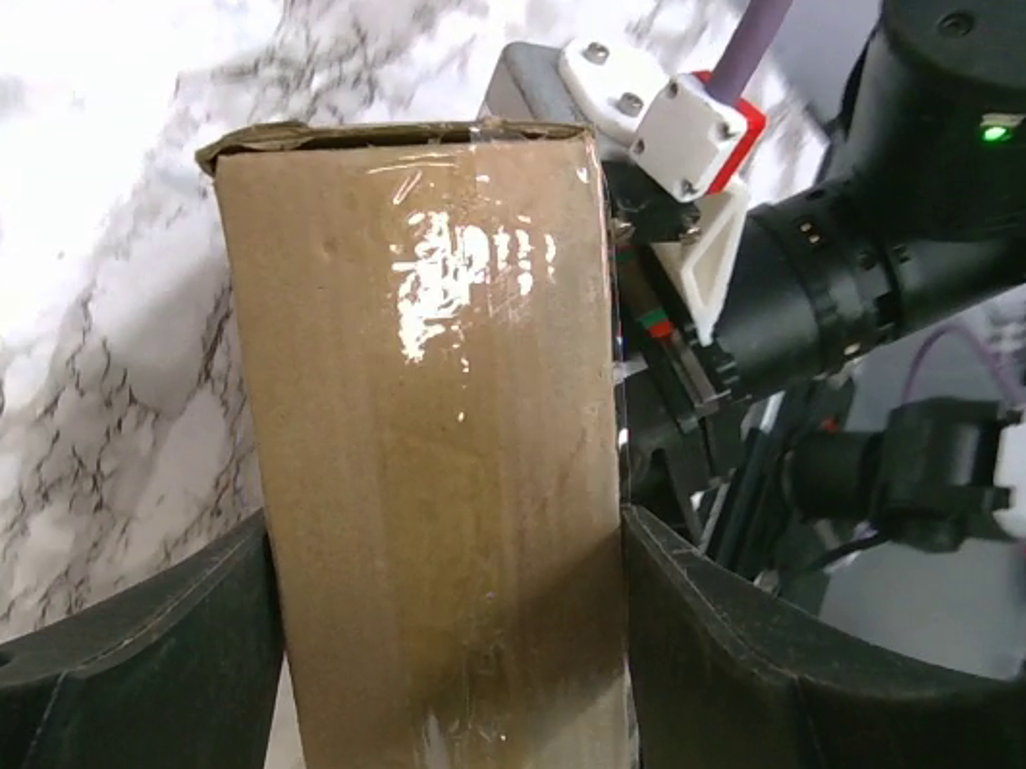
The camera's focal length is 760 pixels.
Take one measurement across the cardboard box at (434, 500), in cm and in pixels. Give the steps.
True span ≈ 6.0 cm
Endpoints: (269, 515), (616, 484)
Span in pixels = √((616 - 269)² + (515 - 484)²) = 348 px
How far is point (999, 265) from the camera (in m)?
0.219
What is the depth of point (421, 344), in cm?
12.2
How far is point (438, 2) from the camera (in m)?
0.376
